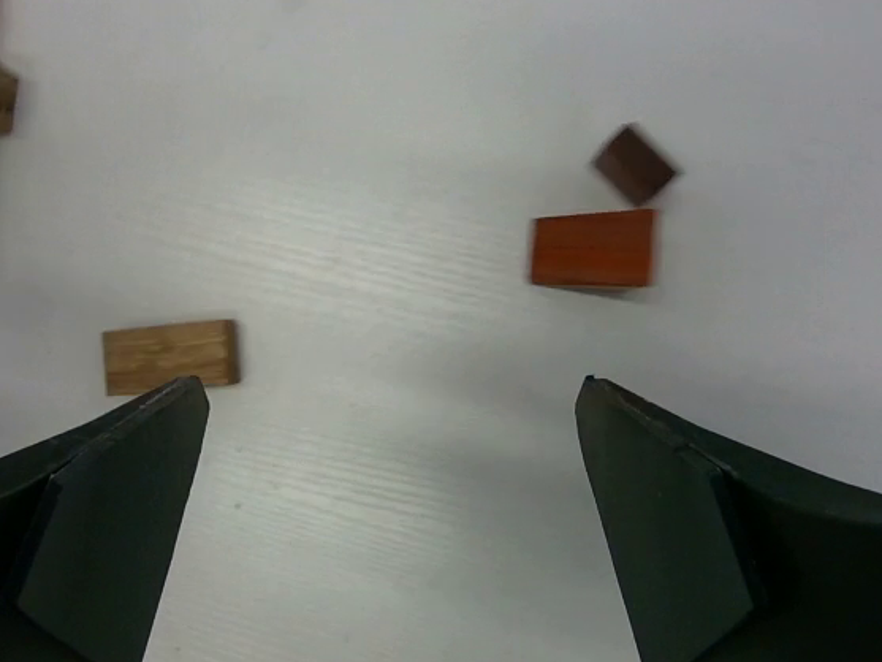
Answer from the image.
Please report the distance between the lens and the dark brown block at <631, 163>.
Approximately 24.3 centimetres.
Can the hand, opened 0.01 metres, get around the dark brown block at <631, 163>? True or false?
false
